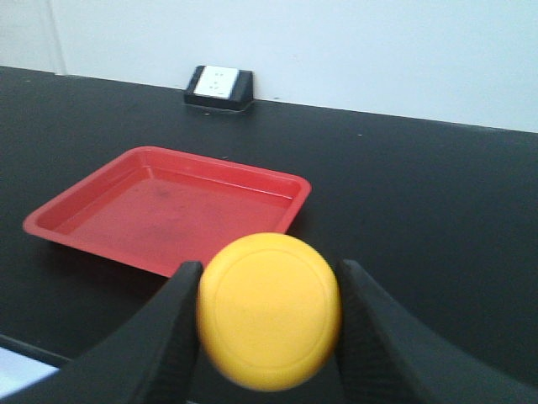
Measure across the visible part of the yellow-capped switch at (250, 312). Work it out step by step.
Actual size ≈ 3.5 cm
Opposite edges: (197, 312), (340, 312)
Apparent size = 340 - 197 = 143 px
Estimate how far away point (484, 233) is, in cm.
58.3
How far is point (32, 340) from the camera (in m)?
0.432
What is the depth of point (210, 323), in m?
0.094
